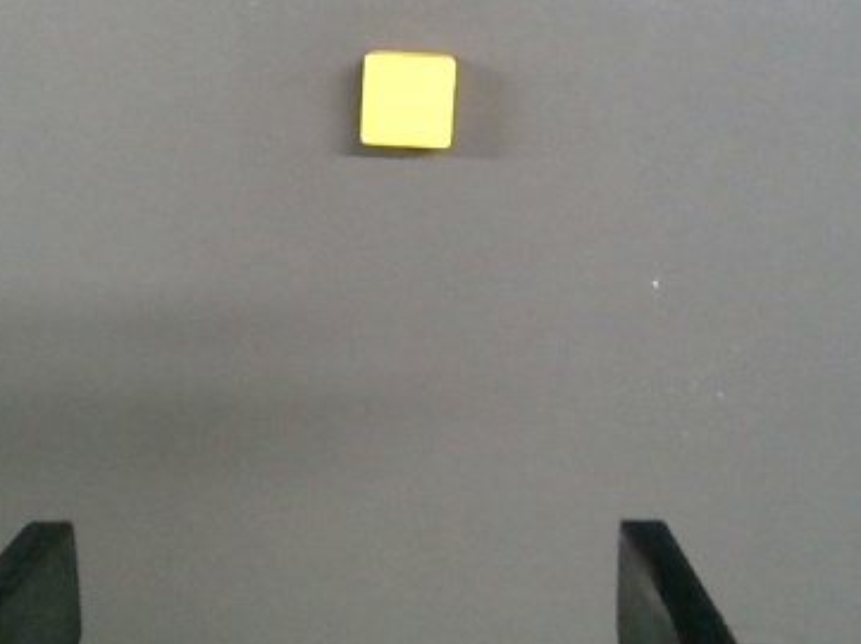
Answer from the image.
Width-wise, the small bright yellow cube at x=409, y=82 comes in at 5.0 cm.
